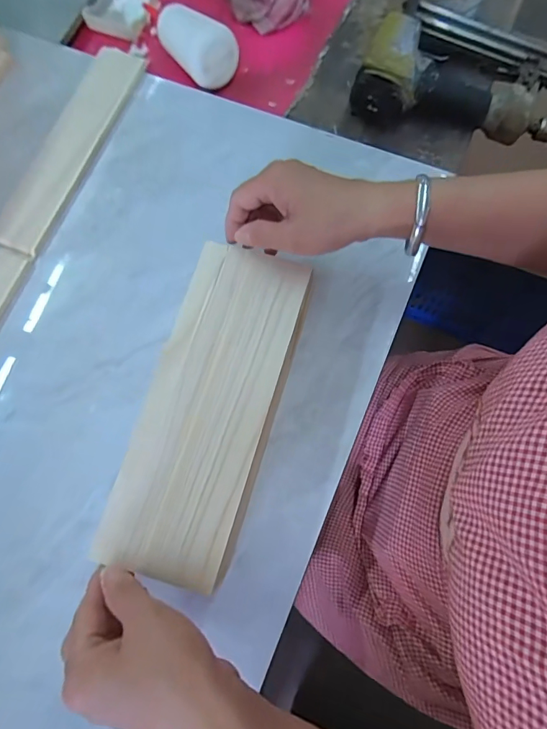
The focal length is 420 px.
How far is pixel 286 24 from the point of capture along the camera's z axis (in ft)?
1.752

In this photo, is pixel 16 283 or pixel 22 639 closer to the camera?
pixel 22 639

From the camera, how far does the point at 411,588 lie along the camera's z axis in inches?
14.42

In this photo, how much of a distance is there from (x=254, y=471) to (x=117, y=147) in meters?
0.400

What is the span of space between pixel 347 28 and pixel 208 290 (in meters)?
0.422

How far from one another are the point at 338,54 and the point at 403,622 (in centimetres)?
64.3

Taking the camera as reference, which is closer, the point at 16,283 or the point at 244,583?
the point at 244,583

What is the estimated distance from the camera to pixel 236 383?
14.21 inches

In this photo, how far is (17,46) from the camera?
0.547m

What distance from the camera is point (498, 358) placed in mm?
465

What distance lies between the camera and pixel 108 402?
0.430 metres

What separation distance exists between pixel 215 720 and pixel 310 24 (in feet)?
2.347

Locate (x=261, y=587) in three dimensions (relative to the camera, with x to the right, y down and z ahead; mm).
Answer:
(-10, 196, 370)

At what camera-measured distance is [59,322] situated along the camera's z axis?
44.7 cm

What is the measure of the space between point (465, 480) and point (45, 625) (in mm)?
384

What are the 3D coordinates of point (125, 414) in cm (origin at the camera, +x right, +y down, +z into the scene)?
(-14.3, 5.0, 42.4)

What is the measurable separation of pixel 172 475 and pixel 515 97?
52.0 centimetres

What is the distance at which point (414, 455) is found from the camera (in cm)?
39.9

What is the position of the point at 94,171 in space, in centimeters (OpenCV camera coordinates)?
(-20.0, -21.8, 49.2)

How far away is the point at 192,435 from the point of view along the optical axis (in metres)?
0.359

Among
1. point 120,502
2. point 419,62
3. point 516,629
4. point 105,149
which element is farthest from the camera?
point 105,149

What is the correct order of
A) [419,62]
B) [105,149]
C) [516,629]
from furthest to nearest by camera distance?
[105,149] → [419,62] → [516,629]
